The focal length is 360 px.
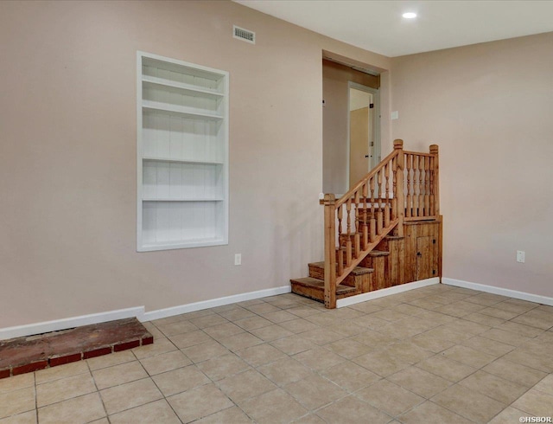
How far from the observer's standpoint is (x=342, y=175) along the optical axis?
5.70m

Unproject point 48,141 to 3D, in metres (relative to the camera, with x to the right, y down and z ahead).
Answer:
(-1.80, -0.56, 2.81)

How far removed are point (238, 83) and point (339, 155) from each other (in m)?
2.38

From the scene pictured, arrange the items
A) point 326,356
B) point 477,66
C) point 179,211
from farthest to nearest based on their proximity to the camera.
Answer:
1. point 477,66
2. point 179,211
3. point 326,356

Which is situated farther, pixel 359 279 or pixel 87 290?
pixel 359 279

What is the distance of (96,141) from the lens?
3.00 meters

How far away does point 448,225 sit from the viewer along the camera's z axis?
470cm

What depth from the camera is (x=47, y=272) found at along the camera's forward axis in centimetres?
282

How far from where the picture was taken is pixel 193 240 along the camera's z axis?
3613 mm

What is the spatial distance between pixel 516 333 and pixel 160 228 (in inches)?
130

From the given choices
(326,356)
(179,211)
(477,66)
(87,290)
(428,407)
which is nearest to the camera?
(428,407)

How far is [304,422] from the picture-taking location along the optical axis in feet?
5.84

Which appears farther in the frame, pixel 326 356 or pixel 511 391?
pixel 326 356

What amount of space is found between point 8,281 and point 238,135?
2.38 metres

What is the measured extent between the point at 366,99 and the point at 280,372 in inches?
215

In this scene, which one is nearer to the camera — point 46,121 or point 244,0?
point 46,121

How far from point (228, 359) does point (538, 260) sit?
138 inches

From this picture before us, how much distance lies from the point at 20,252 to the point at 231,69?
2.54 m

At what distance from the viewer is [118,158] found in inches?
122

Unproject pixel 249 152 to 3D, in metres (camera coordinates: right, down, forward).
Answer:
(-0.30, -0.65, 3.88)

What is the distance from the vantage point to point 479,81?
4.33m

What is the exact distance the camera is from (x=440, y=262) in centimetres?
476

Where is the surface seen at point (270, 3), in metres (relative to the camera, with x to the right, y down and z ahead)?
(-0.07, -2.16, 3.70)
